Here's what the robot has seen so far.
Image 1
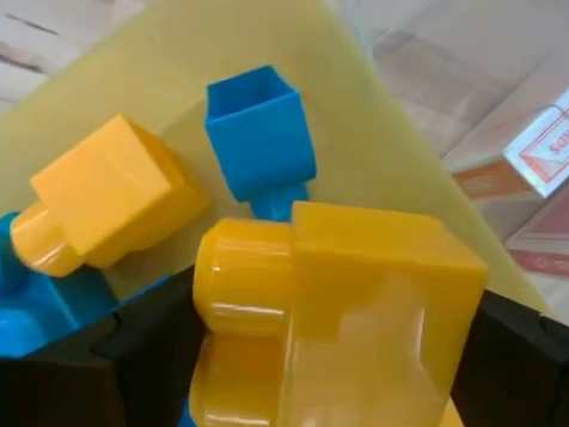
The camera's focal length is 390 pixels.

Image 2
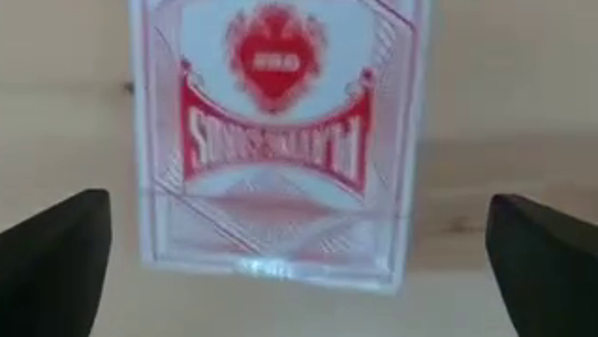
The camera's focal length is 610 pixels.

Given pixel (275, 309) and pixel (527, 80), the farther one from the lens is pixel (275, 309).
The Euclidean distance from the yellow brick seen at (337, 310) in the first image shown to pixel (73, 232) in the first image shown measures 4 in.
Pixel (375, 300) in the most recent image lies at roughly 7 in from the camera.
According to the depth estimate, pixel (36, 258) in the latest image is 3 in from the camera.
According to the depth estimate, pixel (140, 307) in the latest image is 8 in from the camera.
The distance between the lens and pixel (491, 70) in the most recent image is 6 in.
